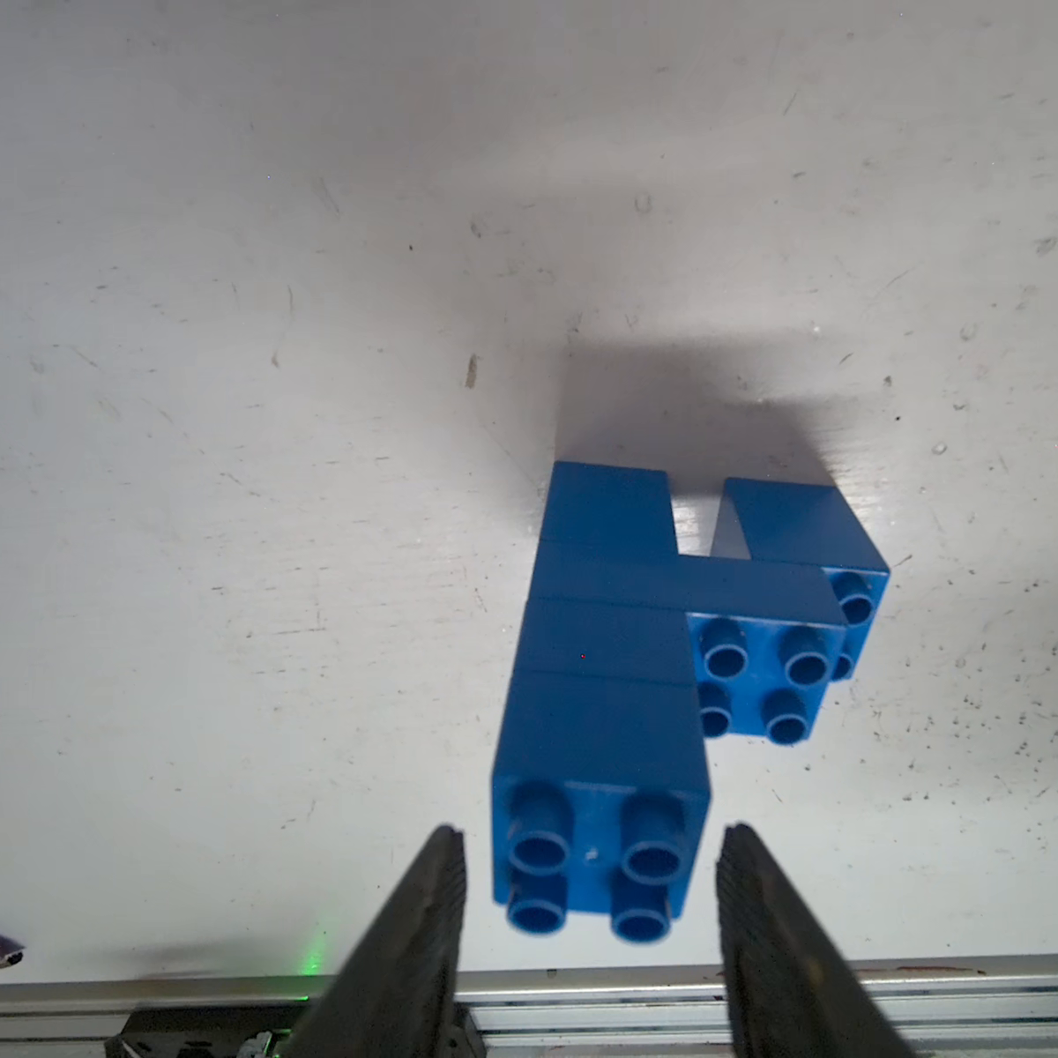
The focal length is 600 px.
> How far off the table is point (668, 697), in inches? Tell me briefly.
Relative to the table, the height of point (668, 697) is 3.1 inches.
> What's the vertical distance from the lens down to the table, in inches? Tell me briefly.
The camera is 5.9 inches above the table.
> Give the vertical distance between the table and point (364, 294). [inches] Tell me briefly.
Point (364, 294) is 0.0 inches above the table.
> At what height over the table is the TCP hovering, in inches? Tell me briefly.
To bring its tips level with the table, the hand must descend 3.6 inches.
